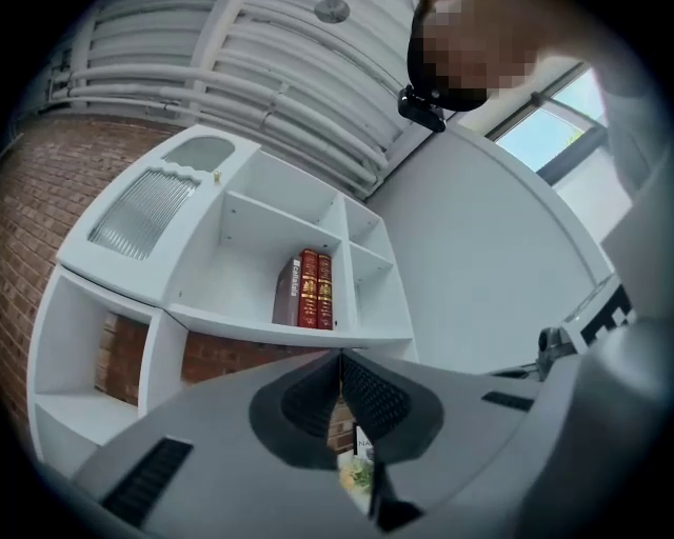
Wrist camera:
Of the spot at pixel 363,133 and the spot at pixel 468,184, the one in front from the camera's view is the spot at pixel 468,184.
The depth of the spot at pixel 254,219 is 17.1 inches.
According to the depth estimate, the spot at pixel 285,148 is 40.2 inches from the camera.
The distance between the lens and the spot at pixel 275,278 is 22.8 inches.
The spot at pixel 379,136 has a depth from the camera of 50.2 inches.
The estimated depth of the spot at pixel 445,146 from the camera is 37.8 inches.
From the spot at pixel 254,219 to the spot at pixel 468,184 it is 48.2 inches.
